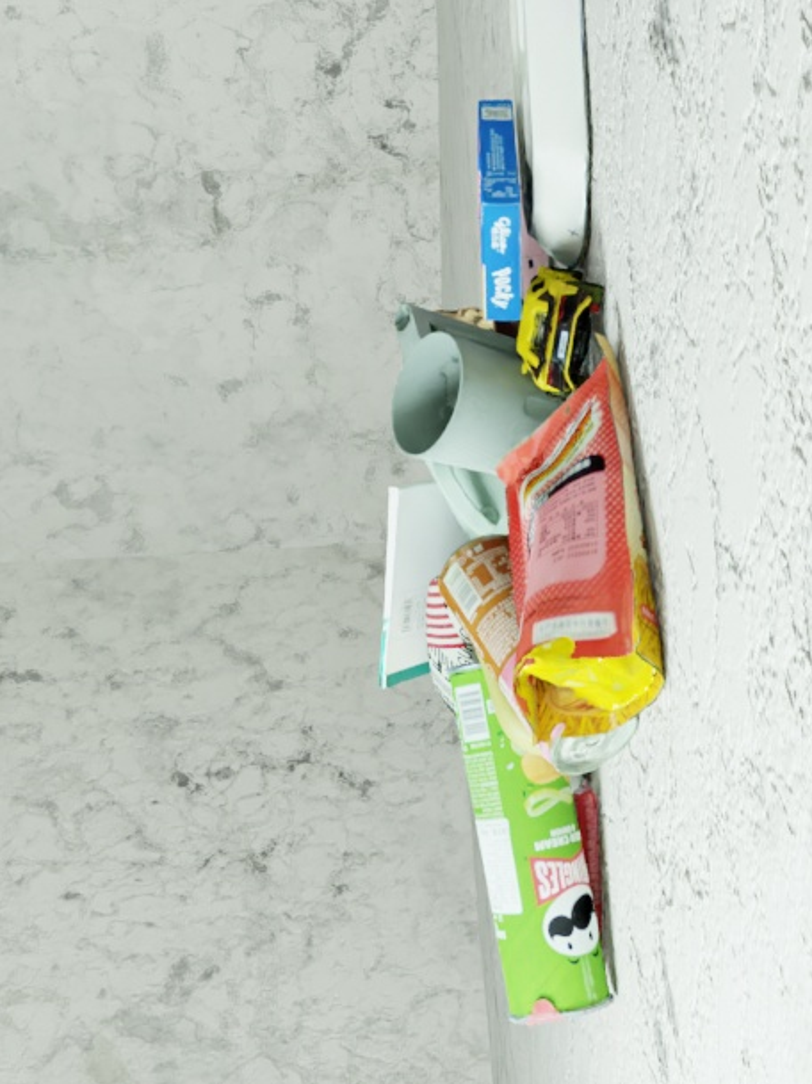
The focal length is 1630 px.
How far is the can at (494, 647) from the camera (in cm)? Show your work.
Edge pixels: (448, 557), (599, 769)
Actual size parallel to the image plane ≈ 15.1 cm
Apparent size = sqrt((599 - 448)^2 + (769 - 557)^2) = 260 px
Depth = focal length * actual size / apparent size = 1630 * 15.1 / 260 = 94.7 cm
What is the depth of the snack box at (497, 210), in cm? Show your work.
Edge pixels: (497, 98), (504, 321)
Actual size parallel to the image plane ≈ 14.7 cm
Apparent size = sqrt((504 - 497)^2 + (321 - 98)^2) = 223 px
Depth = focal length * actual size / apparent size = 1630 * 14.7 / 223 = 107.4 cm
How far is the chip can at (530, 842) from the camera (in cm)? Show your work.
Edge pixels: (475, 666), (537, 1022)
Actual size parallel to the image plane ≈ 24.1 cm
Apparent size = sqrt((537 - 475)^2 + (1022 - 666)^2) = 361 px
Depth = focal length * actual size / apparent size = 1630 * 24.1 / 361 = 108.8 cm
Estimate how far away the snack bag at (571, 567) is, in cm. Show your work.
Edge pixels: (563, 400), (616, 729)
Actual size parallel to the image plane ≈ 18.1 cm
Apparent size = sqrt((616 - 563)^2 + (729 - 400)^2) = 333 px
Depth = focal length * actual size / apparent size = 1630 * 18.1 / 333 = 88.6 cm
